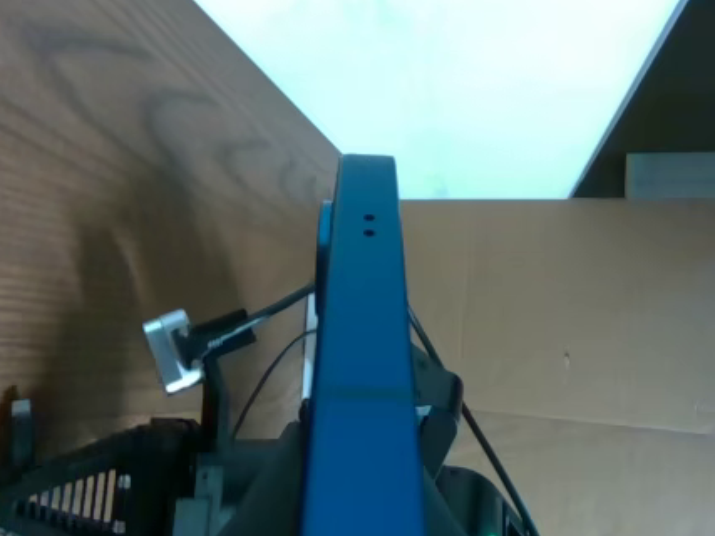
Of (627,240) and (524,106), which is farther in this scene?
(627,240)

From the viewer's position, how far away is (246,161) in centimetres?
51.5

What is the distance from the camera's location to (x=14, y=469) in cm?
26.1

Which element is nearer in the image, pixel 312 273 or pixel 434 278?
pixel 312 273

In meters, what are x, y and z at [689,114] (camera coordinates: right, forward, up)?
(0.530, 0.869, 0.245)

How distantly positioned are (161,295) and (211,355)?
0.428 ft

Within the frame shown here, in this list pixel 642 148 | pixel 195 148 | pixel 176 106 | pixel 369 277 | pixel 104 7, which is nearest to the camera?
pixel 369 277

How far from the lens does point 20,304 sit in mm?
273

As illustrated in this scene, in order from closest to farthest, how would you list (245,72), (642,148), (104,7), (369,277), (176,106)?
(369,277), (104,7), (176,106), (245,72), (642,148)

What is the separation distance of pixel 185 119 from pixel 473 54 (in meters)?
0.262

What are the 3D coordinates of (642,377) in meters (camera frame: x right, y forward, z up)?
(0.494, 0.952, -0.190)

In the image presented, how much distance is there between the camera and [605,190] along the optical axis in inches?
40.00

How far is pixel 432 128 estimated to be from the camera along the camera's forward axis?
2.271ft

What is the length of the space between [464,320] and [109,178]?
0.816 m

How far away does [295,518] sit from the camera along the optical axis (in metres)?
0.063

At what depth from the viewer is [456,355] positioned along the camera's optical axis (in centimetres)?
104.6

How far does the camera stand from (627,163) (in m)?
1.032

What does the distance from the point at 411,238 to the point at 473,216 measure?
5.07 inches

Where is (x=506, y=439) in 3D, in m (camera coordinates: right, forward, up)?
(0.272, 1.006, -0.314)

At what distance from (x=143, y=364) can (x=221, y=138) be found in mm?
204

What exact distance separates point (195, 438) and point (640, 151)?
101.6cm

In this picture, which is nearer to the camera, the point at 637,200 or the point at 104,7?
the point at 104,7

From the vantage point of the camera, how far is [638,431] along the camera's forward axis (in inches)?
37.30
